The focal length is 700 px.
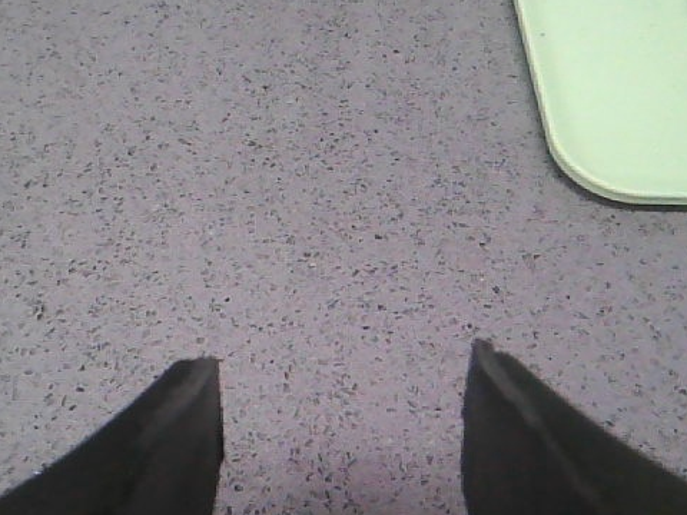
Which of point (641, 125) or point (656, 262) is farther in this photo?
point (641, 125)

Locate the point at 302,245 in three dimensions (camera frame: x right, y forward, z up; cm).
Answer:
(-1.7, 28.9, 0.5)

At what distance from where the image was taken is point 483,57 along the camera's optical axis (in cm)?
36.1

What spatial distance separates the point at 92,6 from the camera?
0.362 meters

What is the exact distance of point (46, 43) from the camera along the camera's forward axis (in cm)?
34.4

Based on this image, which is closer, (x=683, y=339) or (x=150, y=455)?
(x=150, y=455)

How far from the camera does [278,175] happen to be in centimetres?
30.9

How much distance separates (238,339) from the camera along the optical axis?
0.264m

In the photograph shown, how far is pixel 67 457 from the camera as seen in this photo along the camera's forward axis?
0.085 meters

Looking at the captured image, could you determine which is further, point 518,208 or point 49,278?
point 518,208

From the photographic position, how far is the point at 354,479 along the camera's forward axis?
0.240 m

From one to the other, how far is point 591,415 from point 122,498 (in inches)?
8.67

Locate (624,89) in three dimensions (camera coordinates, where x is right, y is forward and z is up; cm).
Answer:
(14.2, 35.4, 8.5)

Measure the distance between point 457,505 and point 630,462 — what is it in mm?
170

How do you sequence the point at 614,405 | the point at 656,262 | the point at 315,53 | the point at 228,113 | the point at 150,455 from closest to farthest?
the point at 150,455 → the point at 614,405 → the point at 656,262 → the point at 228,113 → the point at 315,53

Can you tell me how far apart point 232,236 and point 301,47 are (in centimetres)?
12.1

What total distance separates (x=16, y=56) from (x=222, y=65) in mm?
98

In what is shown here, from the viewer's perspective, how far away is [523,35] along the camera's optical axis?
14.22 inches

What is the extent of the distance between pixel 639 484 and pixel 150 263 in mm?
231

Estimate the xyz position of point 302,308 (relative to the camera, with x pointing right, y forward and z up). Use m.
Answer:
(-0.016, 0.274, -0.020)

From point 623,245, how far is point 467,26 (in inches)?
5.86

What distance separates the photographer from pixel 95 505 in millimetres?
74

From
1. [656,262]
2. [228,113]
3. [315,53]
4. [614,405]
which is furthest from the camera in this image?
[315,53]
